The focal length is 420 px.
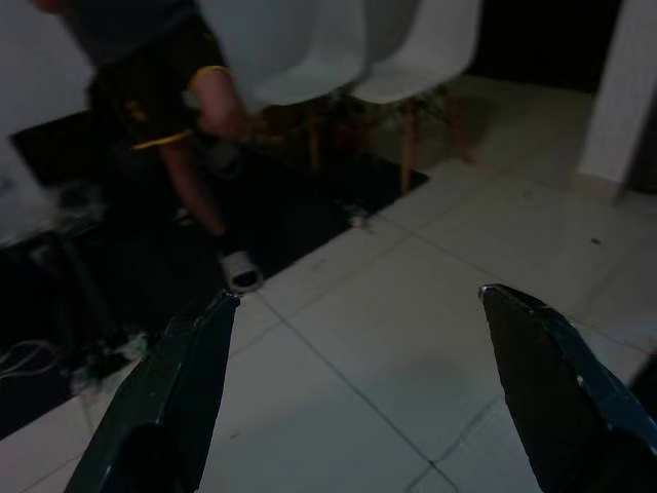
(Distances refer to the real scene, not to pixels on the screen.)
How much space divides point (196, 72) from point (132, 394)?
1.07 m

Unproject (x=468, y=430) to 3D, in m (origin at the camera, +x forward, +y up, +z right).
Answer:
(0.903, -0.397, 0.293)

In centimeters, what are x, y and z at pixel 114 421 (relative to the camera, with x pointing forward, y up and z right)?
(6.6, -2.8, -3.5)

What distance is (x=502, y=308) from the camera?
0.10 m

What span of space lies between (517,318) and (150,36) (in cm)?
115.2

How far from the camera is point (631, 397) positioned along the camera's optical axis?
6.9cm

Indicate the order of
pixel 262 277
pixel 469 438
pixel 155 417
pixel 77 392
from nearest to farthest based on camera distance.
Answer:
1. pixel 155 417
2. pixel 469 438
3. pixel 77 392
4. pixel 262 277

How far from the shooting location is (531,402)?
0.278ft

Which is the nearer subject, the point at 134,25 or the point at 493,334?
the point at 493,334

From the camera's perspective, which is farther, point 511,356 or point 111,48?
point 111,48

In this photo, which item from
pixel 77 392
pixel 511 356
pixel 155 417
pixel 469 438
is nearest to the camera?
pixel 155 417

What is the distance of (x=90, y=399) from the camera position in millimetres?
1073

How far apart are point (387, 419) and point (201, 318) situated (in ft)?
3.13

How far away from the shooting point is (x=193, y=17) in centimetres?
101.2

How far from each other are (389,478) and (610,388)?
0.92 metres

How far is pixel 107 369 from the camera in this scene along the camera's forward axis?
1132 mm

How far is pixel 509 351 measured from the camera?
0.10 meters

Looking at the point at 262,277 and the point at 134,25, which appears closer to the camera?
the point at 134,25

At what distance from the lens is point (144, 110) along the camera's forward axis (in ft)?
3.50

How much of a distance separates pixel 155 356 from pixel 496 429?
97.7 cm

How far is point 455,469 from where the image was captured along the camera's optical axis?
85.6 cm

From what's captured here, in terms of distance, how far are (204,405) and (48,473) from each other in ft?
3.76

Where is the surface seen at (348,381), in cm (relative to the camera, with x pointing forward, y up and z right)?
(103.2, -33.0, 3.7)
